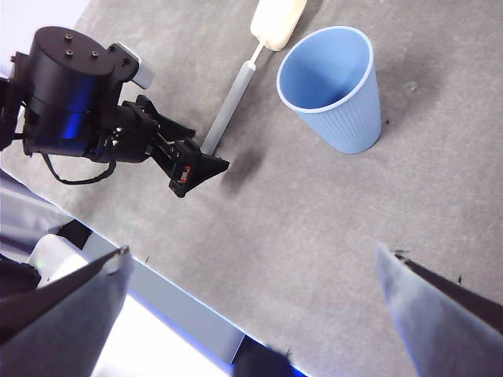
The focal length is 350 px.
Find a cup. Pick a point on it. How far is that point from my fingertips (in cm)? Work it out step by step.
Where the fingertips would meet: at (257, 255), depth: about 13.4 cm
Cup: at (330, 87), depth: about 36.4 cm
Forward = object depth - fingertip depth = 36.4 - 13.4 = 23.0 cm
Right of the fingertips: about 7.5 cm
Down from the fingertips: about -12.8 cm
Distance = sqrt(forward^2 + right^2 + down^2) = sqrt(23.0^2 + 7.5^2 + (-12.8)^2) = 27.4 cm
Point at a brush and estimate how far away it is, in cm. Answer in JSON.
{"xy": [232, 101], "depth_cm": 47.1}
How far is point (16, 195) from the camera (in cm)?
147.7
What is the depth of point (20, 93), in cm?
28.5
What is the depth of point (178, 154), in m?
0.358
